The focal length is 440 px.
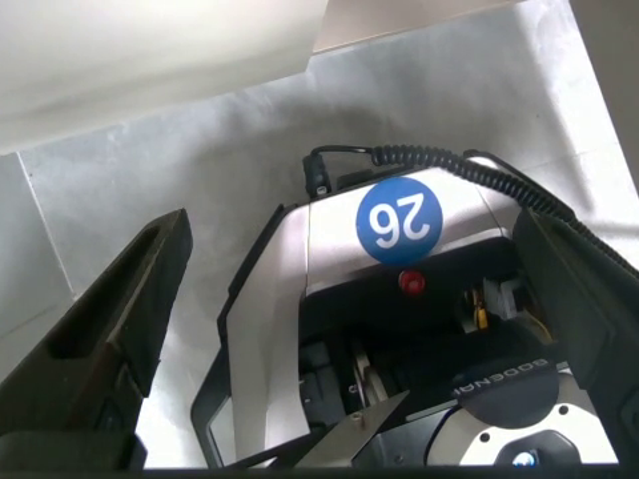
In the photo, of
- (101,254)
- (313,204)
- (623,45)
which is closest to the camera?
(313,204)

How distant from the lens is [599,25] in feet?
1.962

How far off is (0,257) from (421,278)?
54.7 cm

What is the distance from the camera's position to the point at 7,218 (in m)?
0.607

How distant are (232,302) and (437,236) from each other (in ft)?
0.814

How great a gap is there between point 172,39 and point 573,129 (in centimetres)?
67.3

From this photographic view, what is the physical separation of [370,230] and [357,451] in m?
0.248

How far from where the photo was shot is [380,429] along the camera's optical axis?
305 mm

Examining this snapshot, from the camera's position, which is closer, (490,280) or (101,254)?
(490,280)

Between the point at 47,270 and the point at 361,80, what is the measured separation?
22.12 inches

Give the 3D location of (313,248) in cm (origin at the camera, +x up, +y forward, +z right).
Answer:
(-1.0, 48.3, -0.7)

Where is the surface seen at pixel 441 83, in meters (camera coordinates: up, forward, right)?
(0.247, 0.688, 0.192)

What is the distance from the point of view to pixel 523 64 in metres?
0.698

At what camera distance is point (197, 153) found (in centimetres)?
67.1

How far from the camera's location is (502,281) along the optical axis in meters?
0.535

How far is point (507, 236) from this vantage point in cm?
50.7

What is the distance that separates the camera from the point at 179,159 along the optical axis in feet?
2.196

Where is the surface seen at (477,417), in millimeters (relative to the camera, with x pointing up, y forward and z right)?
(-124, 300, 110)

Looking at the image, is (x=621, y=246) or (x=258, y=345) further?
(x=621, y=246)

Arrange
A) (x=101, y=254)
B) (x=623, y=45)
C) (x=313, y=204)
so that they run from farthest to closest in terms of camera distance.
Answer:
(x=101, y=254), (x=623, y=45), (x=313, y=204)

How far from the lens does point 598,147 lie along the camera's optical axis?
741 mm

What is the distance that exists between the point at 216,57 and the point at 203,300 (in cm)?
41.8

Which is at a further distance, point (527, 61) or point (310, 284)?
point (527, 61)
